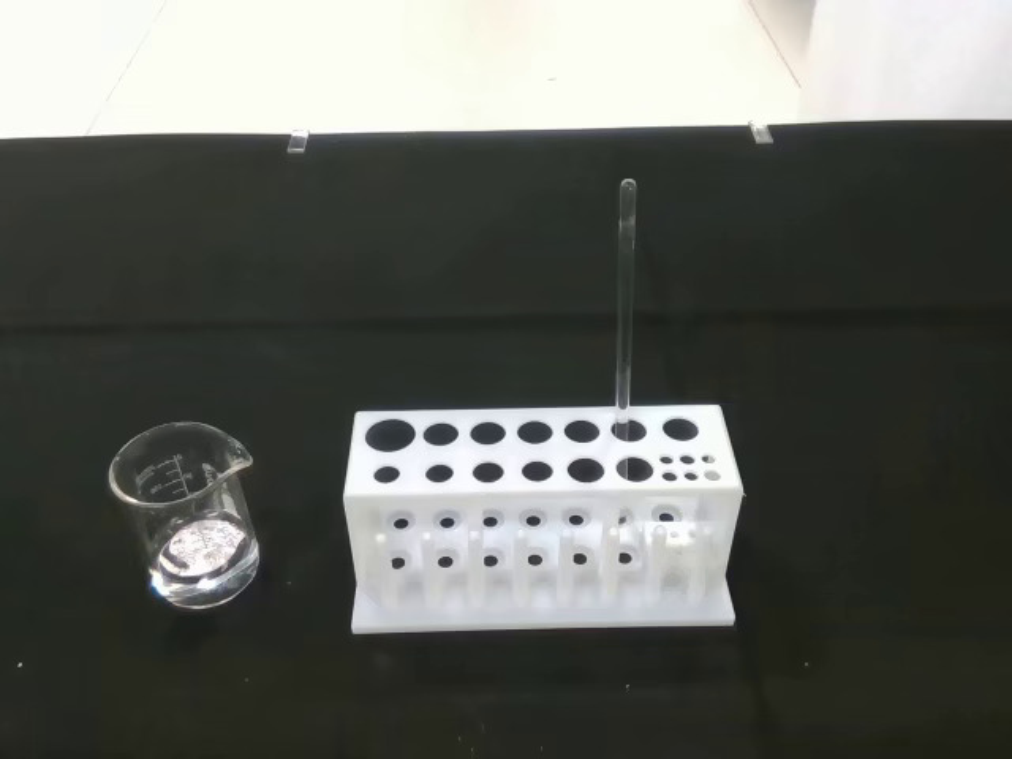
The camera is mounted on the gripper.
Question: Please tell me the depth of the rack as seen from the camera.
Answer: Depth: 22.0 inches.

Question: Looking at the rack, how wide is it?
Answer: About 5.2 inches across.

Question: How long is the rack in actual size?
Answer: Around 8.9 inches long.

